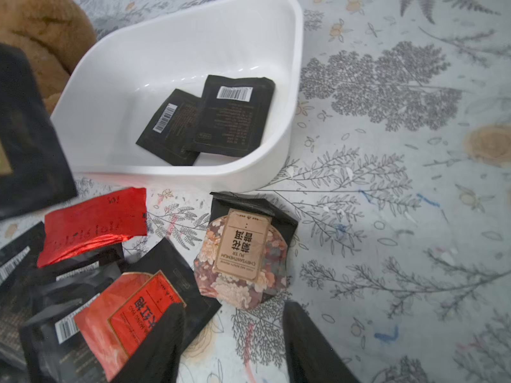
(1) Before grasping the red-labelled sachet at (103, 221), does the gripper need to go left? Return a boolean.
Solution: True
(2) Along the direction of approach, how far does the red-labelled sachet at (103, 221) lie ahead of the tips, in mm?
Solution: 107 millimetres forward.
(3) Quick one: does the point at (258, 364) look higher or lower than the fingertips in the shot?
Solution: In the shot, the point at (258, 364) appears lower than the fingertips.
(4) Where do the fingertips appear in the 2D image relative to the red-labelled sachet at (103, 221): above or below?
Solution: The fingertips appear below the red-labelled sachet at (103, 221) in the 2D image.
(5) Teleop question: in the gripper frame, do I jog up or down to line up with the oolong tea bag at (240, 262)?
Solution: Move down.
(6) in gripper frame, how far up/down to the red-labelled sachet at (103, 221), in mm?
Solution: Shift 26 millimetres down.
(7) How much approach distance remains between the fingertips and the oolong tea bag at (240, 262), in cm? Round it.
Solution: About 6 centimetres along the axis.
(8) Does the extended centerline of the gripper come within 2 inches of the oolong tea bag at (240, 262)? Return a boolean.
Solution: True
